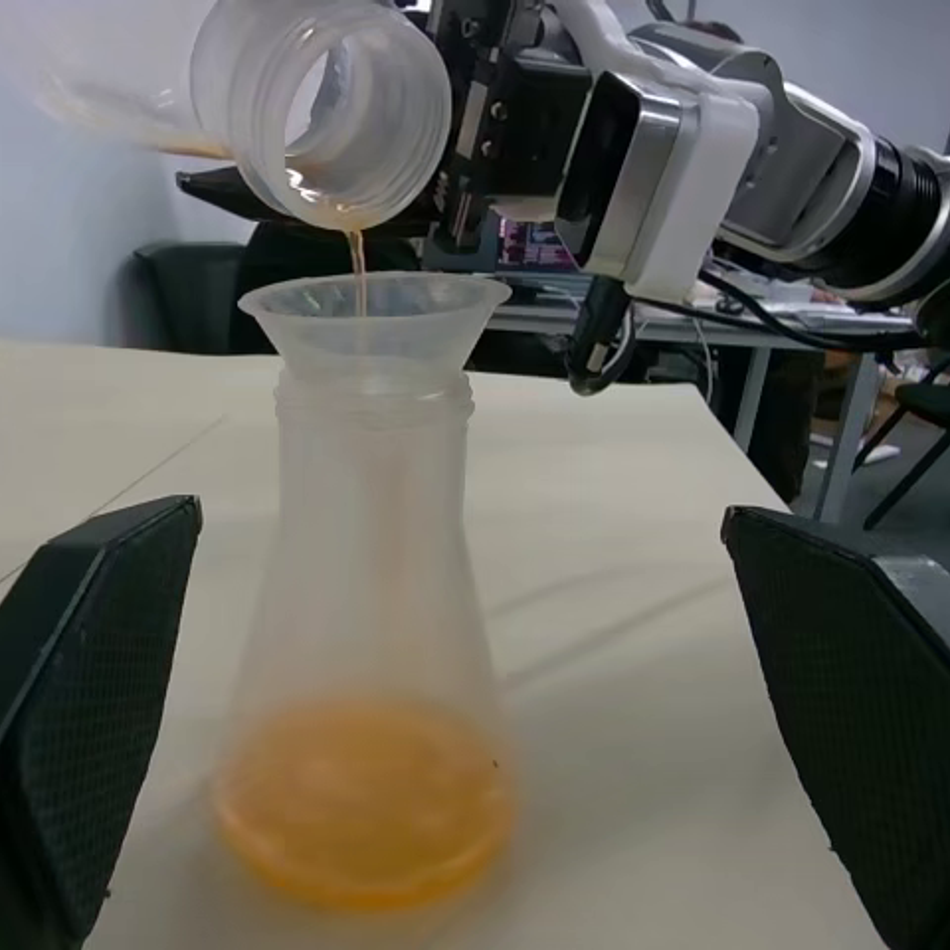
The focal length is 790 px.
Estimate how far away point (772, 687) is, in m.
0.090
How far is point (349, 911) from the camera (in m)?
0.188
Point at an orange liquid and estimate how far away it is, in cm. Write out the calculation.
Position in the image: (357, 802)
Opposite edges: (216, 804), (511, 804)
Apparent span = 511 - 216 = 295 px
Actual span ≈ 8.3 cm
Depth = focal length * actual span / apparent span = 790 * 8.3 / 295 = 22.2 cm
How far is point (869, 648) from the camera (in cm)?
7.0
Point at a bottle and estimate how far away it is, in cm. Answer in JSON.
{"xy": [206, 78], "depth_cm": 18.1}
